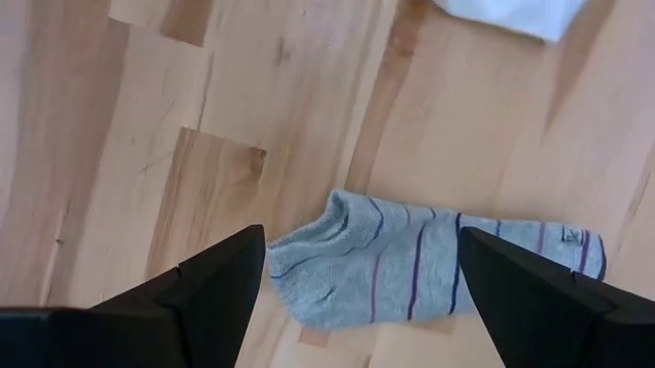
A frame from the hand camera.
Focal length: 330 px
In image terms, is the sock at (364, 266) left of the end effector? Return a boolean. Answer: False
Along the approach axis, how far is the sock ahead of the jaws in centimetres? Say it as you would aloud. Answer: Seven centimetres.
